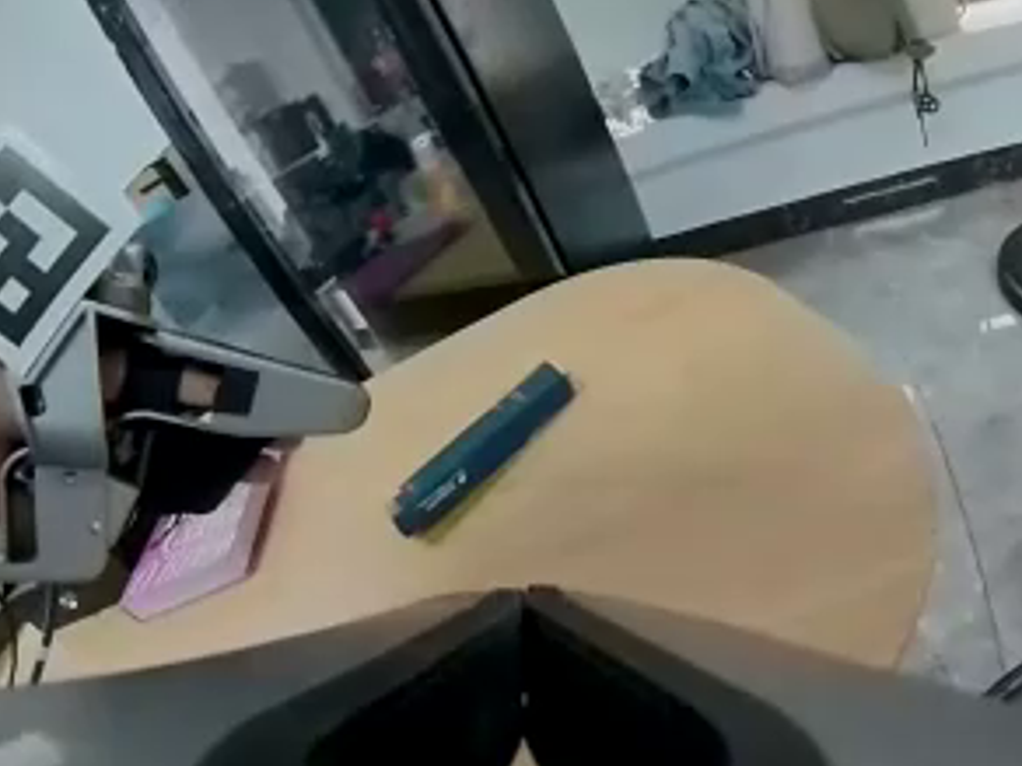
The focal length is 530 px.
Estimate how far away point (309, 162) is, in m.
0.612
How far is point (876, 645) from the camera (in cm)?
18.5
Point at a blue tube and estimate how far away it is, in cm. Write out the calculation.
Position in the image: (484, 452)
Edge pixels: (397, 524), (569, 376)
Size in pixels = √((569 − 397)² + (524 − 376)²) = 227 px
Physical size ≈ 17.1 cm
Depth = focal length × physical size ÷ size in pixels = 530 × 17.1 ÷ 227 = 39.9 cm
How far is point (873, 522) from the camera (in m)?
0.229
